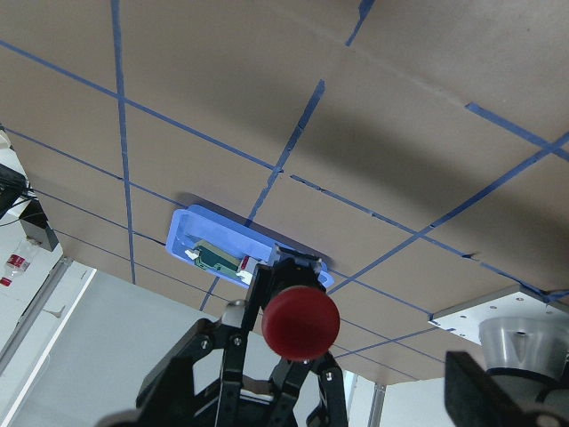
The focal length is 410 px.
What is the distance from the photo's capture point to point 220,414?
252 millimetres

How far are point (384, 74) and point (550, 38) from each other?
0.14 m

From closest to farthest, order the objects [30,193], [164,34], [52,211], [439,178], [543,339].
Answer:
1. [164,34]
2. [439,178]
3. [543,339]
4. [52,211]
5. [30,193]

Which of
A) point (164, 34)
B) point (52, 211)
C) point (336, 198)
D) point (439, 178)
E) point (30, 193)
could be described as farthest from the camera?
point (30, 193)

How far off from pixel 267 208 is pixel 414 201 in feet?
0.82

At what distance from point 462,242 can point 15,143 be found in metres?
0.82

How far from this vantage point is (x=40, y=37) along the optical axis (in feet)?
1.70

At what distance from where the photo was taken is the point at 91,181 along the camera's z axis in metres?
0.83

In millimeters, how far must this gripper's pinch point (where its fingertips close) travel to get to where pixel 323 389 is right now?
129

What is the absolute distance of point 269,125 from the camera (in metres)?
0.53

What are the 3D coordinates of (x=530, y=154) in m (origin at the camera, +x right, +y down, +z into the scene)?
(0.259, -0.061, 0.442)

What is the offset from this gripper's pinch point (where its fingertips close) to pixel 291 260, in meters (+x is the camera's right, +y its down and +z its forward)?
(-0.010, -0.027, 0.117)

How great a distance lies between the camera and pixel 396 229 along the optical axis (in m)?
0.64

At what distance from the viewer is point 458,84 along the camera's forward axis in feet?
1.30

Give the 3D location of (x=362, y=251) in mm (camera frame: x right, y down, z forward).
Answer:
(129, 72, 731)

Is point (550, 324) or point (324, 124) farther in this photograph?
point (550, 324)

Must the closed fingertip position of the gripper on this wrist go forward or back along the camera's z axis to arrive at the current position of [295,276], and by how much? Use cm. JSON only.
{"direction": "forward", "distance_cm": 10.7}

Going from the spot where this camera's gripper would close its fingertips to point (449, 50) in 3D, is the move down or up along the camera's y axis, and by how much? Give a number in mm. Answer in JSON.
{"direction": "up", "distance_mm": 206}

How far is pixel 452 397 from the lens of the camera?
0.14 metres

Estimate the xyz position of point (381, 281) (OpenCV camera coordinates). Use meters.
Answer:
(0.181, 0.139, 0.808)

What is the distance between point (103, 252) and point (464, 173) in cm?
103.9

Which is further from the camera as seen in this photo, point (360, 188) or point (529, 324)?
point (529, 324)

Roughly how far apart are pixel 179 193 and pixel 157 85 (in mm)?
263

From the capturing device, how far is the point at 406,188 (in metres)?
0.55

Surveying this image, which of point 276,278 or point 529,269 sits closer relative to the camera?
point 276,278

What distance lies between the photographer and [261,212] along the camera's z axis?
0.72 metres

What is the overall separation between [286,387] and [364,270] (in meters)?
0.54
